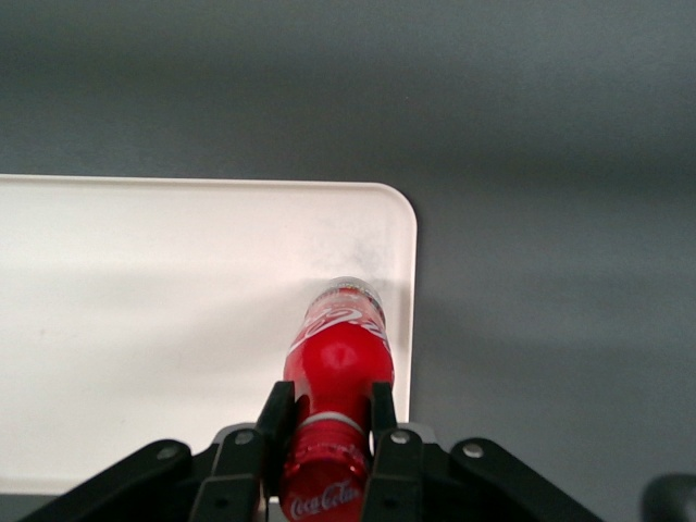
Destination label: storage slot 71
How much is the distance from the tray at (163,326) to the coke bottle at (335,371)? about 24.1 cm
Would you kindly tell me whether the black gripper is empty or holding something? The gripper is holding a red Coca-Cola bottle.
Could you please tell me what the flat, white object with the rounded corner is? A white tray
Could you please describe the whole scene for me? A black gripper holds a red Coca-Cola bottle near the bottom of the view. Behind it is a white tray with a rounded corner, resting on a plain dark grey surface.
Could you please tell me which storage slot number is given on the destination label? Slot 71
Which is the more faraway one, the coke bottle at (335,371) or the surface at (489,378)? the surface at (489,378)
